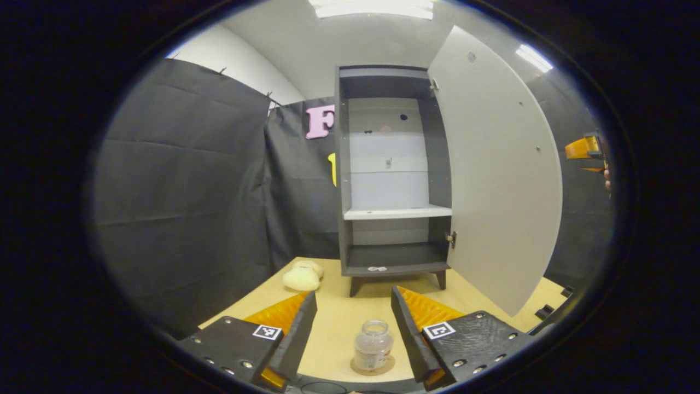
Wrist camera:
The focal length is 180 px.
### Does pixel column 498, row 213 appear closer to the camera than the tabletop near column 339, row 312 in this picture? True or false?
true

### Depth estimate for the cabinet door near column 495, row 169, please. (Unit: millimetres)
about 277 mm

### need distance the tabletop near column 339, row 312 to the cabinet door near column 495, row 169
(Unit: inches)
about 25.0 in

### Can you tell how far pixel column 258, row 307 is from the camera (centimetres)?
about 44.9 cm

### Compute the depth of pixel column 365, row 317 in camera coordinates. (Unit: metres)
about 0.429 m

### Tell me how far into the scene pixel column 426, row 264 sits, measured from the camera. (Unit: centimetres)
about 53.5 cm

